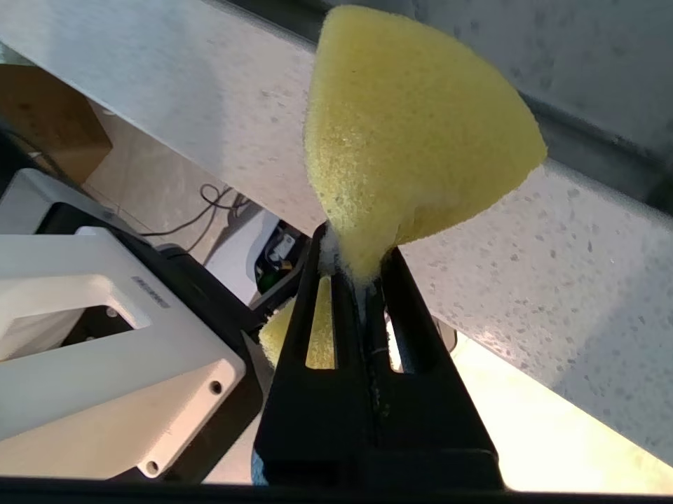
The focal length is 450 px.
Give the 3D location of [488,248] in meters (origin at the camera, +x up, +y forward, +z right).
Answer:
(0.001, 0.240, 0.079)

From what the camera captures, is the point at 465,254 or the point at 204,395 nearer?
the point at 465,254

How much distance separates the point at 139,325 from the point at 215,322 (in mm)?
71

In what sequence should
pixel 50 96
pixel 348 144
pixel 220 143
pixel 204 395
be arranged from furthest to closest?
pixel 50 96 → pixel 204 395 → pixel 220 143 → pixel 348 144

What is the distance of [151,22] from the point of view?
0.290 metres

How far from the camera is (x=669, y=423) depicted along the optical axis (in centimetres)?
22.5

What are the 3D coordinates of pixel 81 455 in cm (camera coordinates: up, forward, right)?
(-12.0, 25.5, -15.0)

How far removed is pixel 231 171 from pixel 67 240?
6.34 inches

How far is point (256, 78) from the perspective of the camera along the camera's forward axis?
10.60 inches

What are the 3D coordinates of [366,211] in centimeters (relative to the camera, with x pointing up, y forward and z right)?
(1.0, 11.0, 0.7)

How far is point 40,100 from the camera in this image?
1.367 meters

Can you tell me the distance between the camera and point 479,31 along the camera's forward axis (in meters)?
0.391

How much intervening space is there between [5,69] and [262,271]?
1.056m

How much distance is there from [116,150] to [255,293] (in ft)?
2.853

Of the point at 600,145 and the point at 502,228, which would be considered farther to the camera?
the point at 600,145

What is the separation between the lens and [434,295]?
0.258 meters

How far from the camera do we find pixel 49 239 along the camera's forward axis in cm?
33.1

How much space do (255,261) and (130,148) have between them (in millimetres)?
780

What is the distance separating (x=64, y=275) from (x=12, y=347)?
0.246 feet

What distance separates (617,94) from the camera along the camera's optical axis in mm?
359

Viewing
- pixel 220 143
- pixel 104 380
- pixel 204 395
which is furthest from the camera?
pixel 204 395

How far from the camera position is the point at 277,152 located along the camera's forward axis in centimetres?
27.7

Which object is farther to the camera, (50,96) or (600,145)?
(50,96)
